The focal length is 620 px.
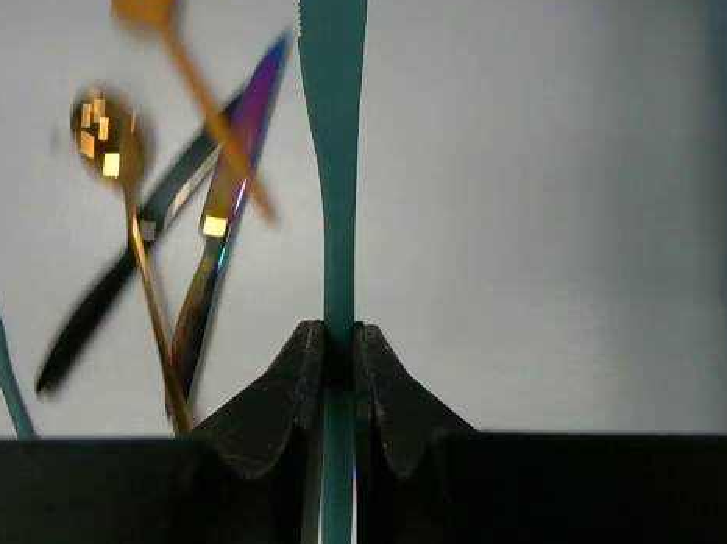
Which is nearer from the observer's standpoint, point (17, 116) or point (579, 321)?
point (579, 321)

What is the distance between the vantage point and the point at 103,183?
335mm

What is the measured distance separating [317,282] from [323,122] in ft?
0.636

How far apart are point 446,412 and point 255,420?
0.028m

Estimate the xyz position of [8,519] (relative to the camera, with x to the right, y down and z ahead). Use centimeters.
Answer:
(-1.8, 1.3, 3.1)

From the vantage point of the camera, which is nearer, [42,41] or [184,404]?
[184,404]

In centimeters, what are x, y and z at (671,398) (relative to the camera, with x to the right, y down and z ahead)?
(14.6, 6.0, 29.7)

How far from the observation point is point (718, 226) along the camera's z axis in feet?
0.994

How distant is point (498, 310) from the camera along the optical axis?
1.014ft

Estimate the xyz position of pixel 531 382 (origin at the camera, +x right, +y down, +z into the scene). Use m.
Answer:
(0.081, 0.054, 0.304)

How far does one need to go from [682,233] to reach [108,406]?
0.306 metres

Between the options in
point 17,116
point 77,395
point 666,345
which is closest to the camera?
point 666,345

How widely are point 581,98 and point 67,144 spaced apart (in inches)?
11.13

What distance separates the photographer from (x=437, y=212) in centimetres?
31.7

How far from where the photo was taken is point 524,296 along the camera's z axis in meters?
0.309

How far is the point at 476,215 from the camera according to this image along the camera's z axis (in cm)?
31.5

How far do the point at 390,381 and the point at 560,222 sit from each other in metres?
0.232

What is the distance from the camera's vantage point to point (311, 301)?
0.319 meters

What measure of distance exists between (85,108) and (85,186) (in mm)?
44

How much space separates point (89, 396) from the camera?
324 millimetres

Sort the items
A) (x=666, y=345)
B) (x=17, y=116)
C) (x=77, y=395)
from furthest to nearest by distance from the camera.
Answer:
(x=17, y=116) > (x=77, y=395) > (x=666, y=345)

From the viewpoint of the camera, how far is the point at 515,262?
311mm

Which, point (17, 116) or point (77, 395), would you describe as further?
point (17, 116)
